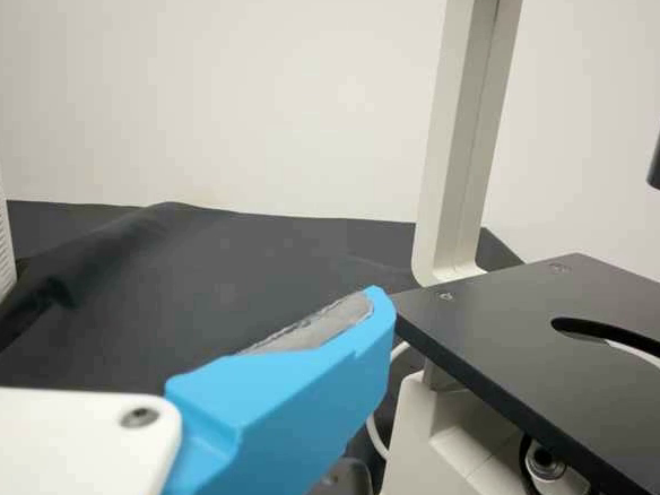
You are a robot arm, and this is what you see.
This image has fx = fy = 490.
**Point (491, 413) is how far from the camera? Tell me briefly.**
Around 33.0 centimeters.

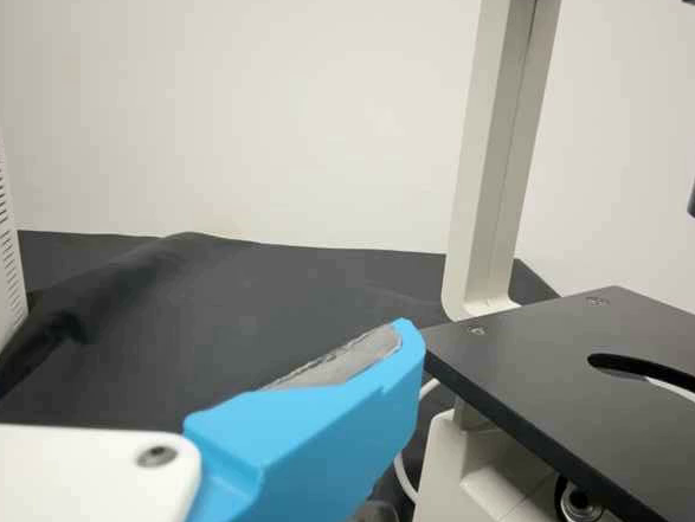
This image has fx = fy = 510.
**Point (115, 356) is how far from the camera? Tell me briefly.**
Around 60.4 centimeters.

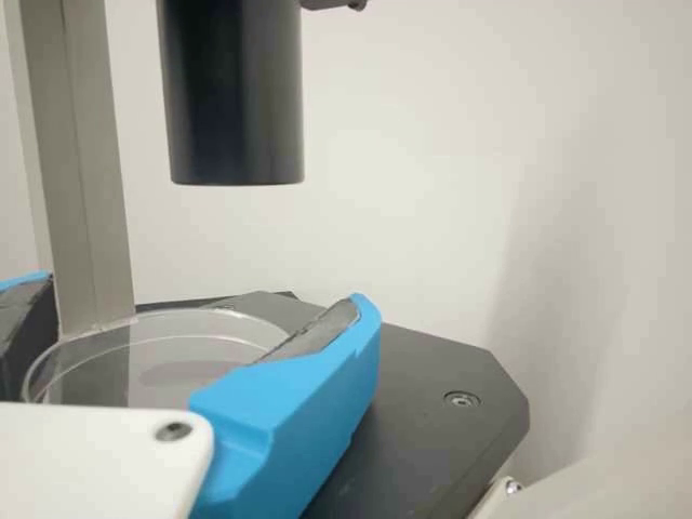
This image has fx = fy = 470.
**Point (400, 93) is how far from the camera? Tell me briefly.**
Around 66.6 centimeters.

